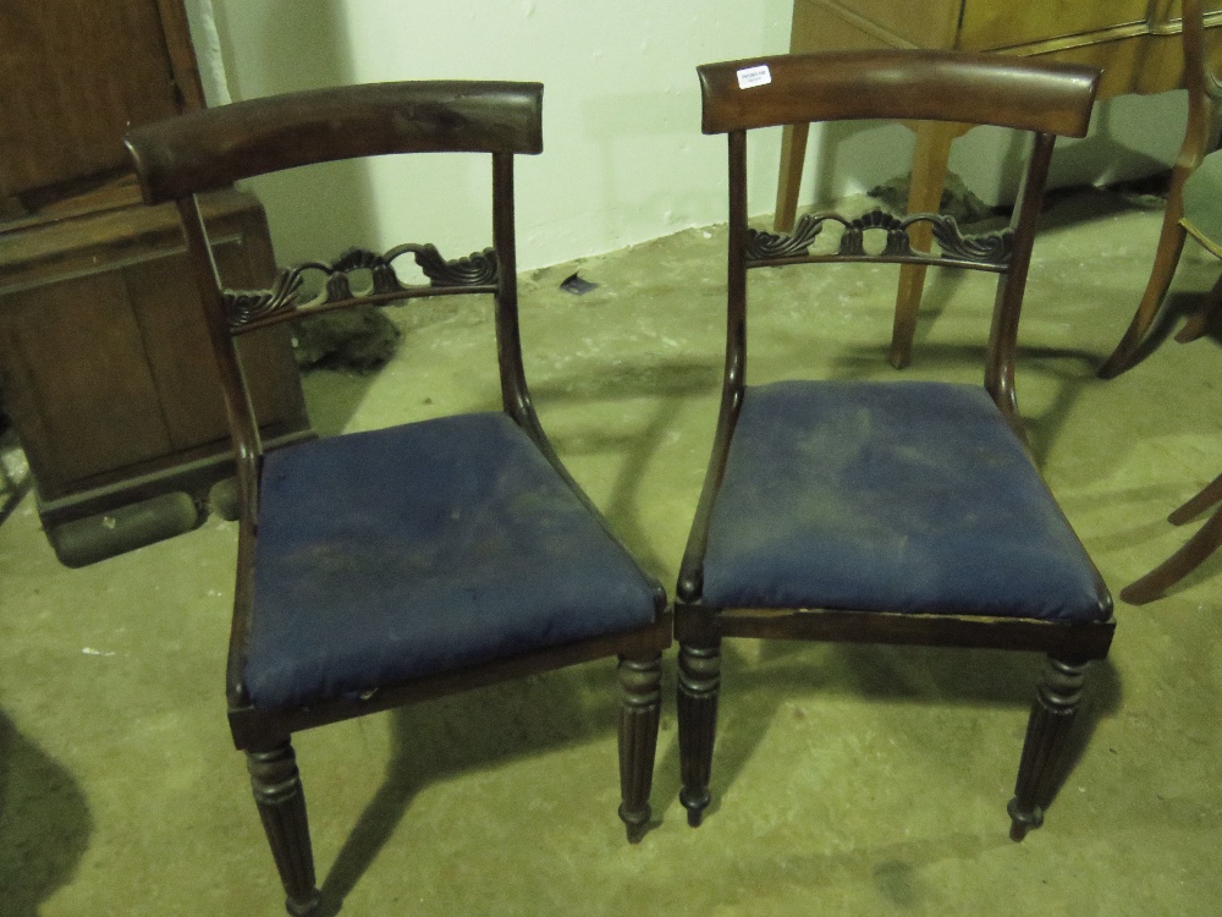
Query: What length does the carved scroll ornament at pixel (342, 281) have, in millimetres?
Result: 321 mm.
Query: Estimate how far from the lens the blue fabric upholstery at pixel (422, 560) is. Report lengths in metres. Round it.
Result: 1.94 m.
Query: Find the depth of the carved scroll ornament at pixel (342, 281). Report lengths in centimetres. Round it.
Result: 209 cm.
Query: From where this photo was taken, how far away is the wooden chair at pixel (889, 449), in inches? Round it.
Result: 83 in.
